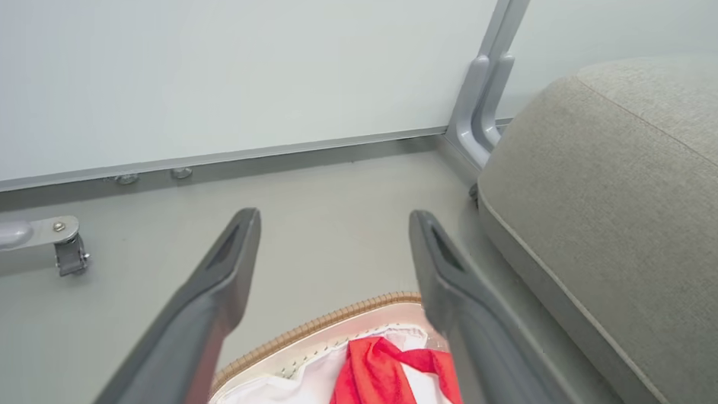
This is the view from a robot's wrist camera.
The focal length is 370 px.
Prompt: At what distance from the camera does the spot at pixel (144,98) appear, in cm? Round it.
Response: 51cm

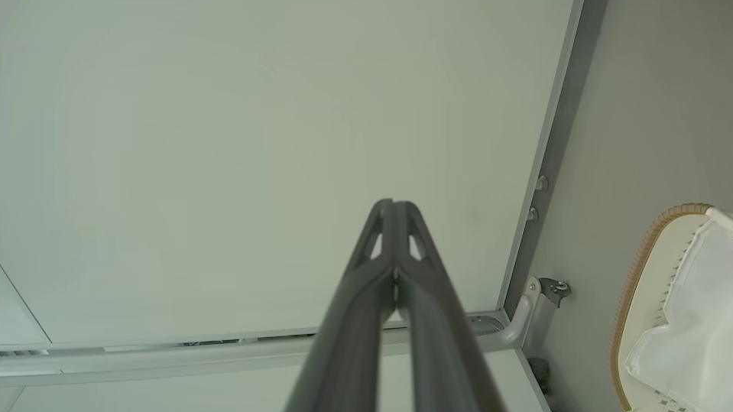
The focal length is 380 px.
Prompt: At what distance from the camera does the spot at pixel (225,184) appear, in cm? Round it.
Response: 75cm

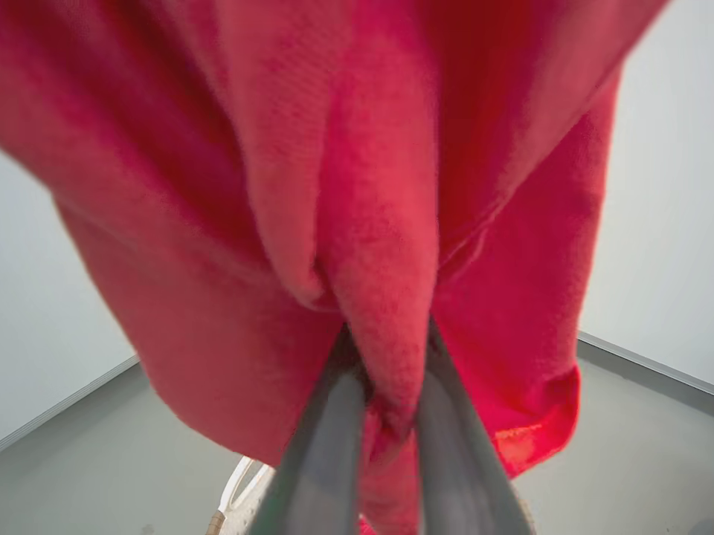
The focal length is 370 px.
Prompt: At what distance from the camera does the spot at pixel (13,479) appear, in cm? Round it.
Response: 52cm

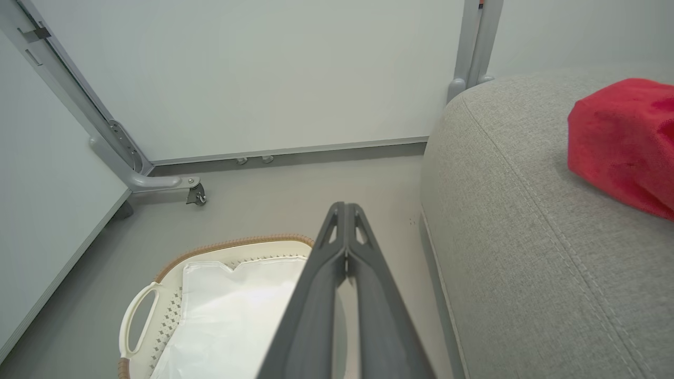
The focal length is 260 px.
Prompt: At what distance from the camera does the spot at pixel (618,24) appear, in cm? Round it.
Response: 52cm

